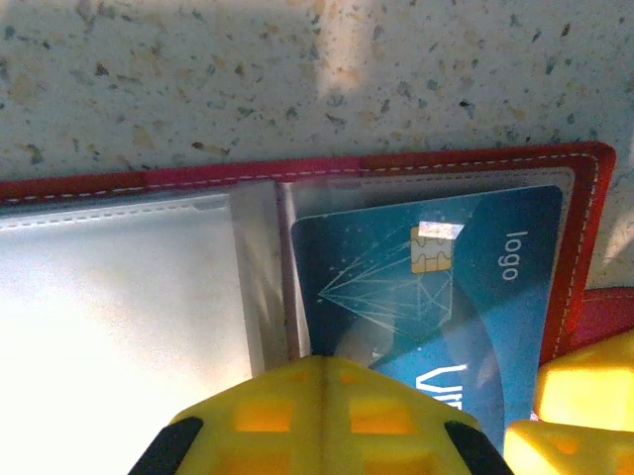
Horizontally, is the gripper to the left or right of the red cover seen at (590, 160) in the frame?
Left.

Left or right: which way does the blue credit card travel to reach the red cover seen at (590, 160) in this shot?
Right.

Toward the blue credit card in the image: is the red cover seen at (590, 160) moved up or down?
Down.

